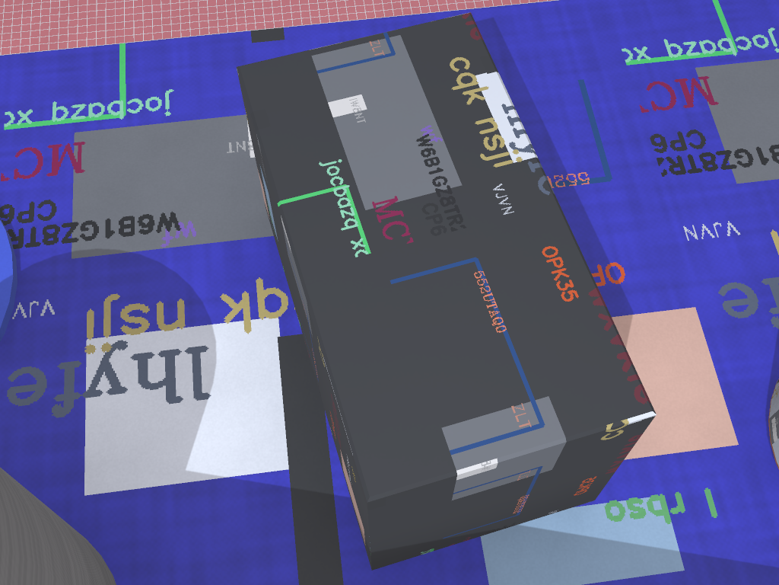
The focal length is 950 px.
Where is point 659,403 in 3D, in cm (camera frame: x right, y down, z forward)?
(8.2, 3.4, 29.0)

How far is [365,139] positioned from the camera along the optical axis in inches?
9.68

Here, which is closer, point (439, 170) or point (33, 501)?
point (33, 501)

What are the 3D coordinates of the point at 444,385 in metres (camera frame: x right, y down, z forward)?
(0.012, 0.021, 0.215)

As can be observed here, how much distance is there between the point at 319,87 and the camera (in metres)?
0.254

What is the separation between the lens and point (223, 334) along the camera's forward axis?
301 mm

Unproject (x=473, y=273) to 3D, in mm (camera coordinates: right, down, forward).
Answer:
(20, -4, 228)

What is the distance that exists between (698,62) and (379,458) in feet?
0.728

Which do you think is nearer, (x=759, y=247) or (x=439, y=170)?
(x=439, y=170)

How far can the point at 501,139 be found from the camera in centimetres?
24.6

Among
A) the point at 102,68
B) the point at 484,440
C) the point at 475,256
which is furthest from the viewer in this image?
the point at 102,68

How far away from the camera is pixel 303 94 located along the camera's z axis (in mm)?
253

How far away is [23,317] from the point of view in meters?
0.303

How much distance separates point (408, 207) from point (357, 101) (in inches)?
1.40

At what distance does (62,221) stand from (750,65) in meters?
0.252

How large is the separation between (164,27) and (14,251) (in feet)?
3.197

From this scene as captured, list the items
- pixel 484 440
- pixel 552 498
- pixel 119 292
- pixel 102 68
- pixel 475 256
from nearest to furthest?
1. pixel 484 440
2. pixel 475 256
3. pixel 552 498
4. pixel 119 292
5. pixel 102 68

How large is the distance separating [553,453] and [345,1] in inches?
43.66

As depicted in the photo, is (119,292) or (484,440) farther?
(119,292)

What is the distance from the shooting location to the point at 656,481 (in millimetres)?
279

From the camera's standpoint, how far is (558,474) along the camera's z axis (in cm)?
23.4

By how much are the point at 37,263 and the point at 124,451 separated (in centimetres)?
7.3

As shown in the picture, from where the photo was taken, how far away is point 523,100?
0.344 meters
